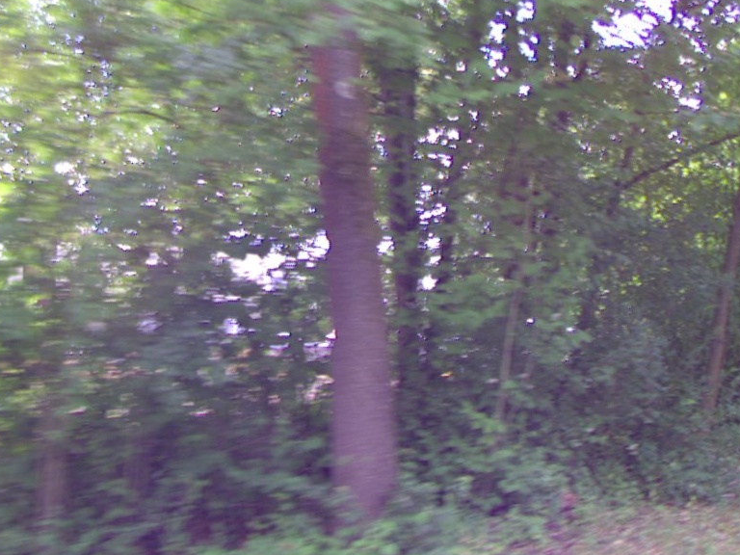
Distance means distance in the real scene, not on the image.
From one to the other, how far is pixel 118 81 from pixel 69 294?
1.22m

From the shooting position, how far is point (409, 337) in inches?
278

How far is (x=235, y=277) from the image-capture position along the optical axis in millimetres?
5815

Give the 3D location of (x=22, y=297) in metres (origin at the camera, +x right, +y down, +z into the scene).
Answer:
(-1.72, 0.09, 4.55)

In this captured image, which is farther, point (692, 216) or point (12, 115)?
point (692, 216)

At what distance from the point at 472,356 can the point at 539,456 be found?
34.3 inches

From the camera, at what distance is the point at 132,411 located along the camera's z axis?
16.1ft

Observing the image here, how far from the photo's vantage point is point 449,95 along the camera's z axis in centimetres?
540

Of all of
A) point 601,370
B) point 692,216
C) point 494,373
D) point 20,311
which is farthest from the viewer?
point 692,216

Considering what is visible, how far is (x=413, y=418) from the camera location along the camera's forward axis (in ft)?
21.2

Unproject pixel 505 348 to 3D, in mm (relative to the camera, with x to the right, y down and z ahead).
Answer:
(854, 442, 6310)

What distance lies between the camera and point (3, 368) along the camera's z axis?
4.94m

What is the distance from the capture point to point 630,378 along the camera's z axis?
318 inches

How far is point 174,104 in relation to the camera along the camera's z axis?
16.4 ft

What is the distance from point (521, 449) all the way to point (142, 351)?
120 inches

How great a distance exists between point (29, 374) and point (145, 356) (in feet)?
2.65

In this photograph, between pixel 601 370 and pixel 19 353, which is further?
pixel 601 370

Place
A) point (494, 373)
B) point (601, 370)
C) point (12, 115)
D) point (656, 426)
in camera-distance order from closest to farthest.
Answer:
1. point (12, 115)
2. point (494, 373)
3. point (601, 370)
4. point (656, 426)

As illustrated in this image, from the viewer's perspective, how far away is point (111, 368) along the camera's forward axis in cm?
488

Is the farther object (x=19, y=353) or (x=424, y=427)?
(x=424, y=427)

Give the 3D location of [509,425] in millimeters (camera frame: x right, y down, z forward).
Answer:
(883, 928, 6352)

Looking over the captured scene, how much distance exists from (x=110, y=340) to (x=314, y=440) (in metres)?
1.25

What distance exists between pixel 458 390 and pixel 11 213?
10.3ft
